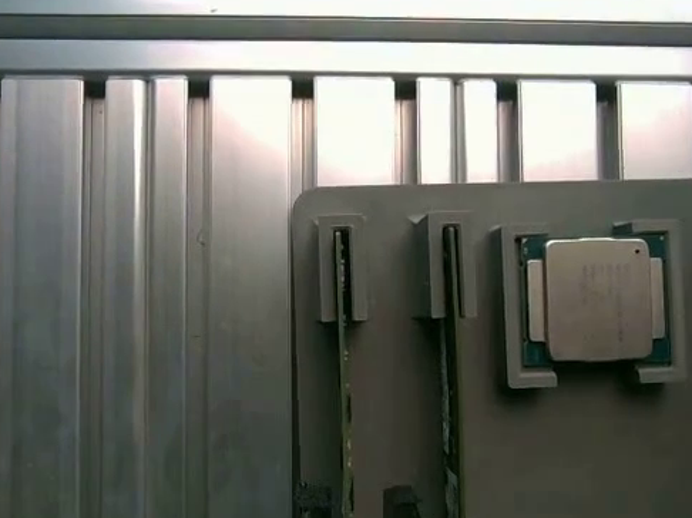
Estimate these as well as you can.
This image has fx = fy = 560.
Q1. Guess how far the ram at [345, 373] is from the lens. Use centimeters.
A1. Depth: 18.4 cm.

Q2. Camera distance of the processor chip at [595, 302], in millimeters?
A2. 196 mm or so.

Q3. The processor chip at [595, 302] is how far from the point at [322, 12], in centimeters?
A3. It comes to 14.9 cm.

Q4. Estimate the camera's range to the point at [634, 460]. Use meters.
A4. Approximately 0.205 m.

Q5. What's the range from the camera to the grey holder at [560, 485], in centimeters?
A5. The grey holder at [560, 485] sits about 20.2 cm away.

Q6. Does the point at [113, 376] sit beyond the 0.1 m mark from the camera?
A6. Yes

